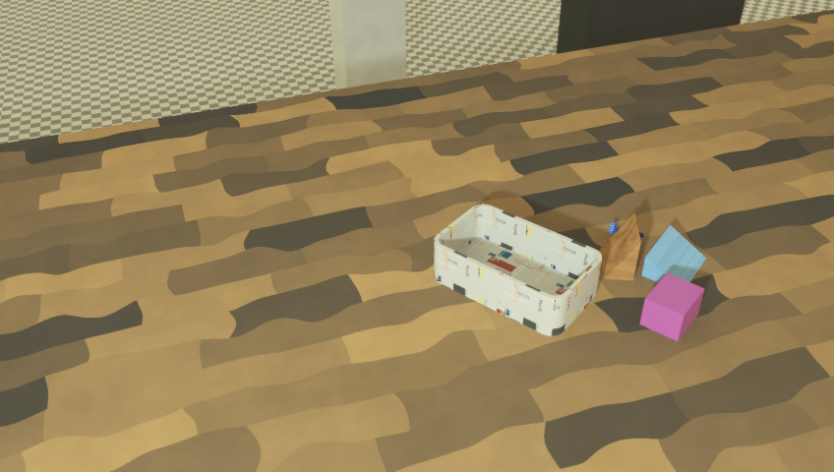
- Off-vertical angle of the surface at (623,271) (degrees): 0°
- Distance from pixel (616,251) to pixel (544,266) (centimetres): 8 cm
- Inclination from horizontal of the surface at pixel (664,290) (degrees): 0°
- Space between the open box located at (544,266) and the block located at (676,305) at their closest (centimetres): 6 cm
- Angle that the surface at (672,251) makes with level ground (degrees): 29°
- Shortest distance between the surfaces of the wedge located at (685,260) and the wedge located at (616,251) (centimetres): 1 cm
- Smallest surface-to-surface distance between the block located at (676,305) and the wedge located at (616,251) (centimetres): 4 cm
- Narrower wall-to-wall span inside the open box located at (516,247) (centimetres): 9 cm
